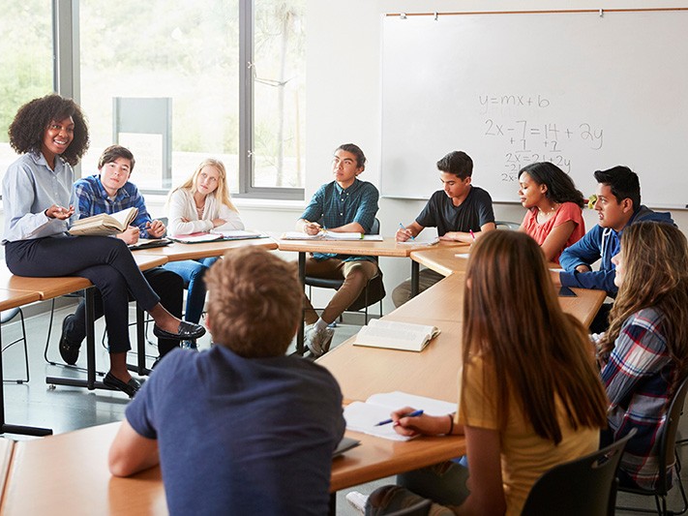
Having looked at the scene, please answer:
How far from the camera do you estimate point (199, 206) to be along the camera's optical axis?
17.9ft

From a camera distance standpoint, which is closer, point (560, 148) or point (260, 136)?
point (560, 148)

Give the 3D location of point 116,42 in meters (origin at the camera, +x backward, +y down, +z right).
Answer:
(-6.67, -1.64, -1.73)

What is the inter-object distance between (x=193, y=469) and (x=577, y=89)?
4.61 m

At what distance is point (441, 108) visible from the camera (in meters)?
5.78

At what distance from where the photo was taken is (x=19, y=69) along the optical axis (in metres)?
6.15

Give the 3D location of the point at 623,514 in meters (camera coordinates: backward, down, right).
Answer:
(-3.21, 0.94, 1.03)

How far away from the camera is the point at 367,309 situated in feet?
19.3

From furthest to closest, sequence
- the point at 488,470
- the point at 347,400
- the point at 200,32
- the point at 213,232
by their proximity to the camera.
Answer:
the point at 200,32 > the point at 213,232 > the point at 347,400 > the point at 488,470

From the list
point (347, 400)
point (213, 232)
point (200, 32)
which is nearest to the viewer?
point (347, 400)

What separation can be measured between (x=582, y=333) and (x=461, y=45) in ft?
13.3

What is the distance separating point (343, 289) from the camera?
535cm

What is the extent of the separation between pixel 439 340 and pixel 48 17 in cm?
469

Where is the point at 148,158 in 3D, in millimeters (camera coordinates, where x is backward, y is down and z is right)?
(-6824, -774, -1519)

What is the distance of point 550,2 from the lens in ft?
18.1

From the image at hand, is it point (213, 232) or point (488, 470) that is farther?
point (213, 232)

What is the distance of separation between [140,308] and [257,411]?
3191mm

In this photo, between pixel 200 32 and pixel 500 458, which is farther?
pixel 200 32

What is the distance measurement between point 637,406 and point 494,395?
1.00 meters

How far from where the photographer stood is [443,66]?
5.74 m

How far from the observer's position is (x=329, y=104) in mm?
6059

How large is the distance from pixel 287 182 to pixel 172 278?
1819 millimetres

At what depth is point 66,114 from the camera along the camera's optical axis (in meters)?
4.12
